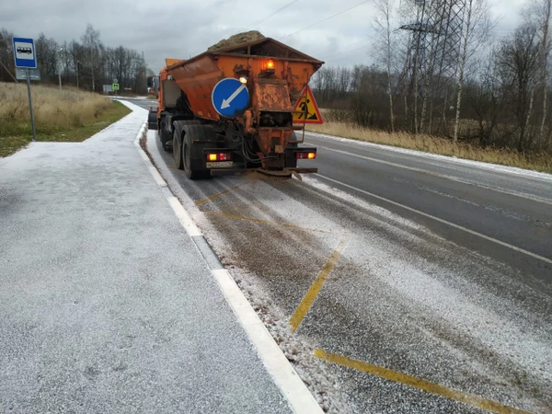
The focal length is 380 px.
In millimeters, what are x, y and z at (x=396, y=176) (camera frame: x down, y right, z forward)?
(-817, 3184, 10008)

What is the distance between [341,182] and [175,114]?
5.93m

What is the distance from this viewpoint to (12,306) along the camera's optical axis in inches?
122

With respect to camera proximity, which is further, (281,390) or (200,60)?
(200,60)

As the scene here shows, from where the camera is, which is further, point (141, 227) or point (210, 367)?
point (141, 227)

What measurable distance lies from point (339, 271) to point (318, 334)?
1256 millimetres

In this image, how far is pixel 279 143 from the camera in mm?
7340

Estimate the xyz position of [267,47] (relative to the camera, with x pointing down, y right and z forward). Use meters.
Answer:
(-3.20, -0.18, 7.57)

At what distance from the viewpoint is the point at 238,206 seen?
653 cm

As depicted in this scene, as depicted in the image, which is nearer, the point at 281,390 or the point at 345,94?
the point at 281,390

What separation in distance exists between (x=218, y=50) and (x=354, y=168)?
533cm

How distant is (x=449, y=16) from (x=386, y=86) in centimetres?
761

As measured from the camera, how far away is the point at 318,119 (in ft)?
28.9

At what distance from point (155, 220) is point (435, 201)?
531 centimetres

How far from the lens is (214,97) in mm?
7133

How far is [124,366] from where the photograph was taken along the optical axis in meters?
2.47

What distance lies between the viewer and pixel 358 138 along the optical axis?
21.6 metres

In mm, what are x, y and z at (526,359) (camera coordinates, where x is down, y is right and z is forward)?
(1152, 1897, 2855)

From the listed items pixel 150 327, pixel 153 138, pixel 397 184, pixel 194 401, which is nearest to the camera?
pixel 194 401

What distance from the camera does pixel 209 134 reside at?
830 centimetres

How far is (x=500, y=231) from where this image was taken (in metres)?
5.85

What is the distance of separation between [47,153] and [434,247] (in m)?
10.7

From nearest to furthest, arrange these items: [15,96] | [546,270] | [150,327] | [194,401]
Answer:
[194,401] < [150,327] < [546,270] < [15,96]
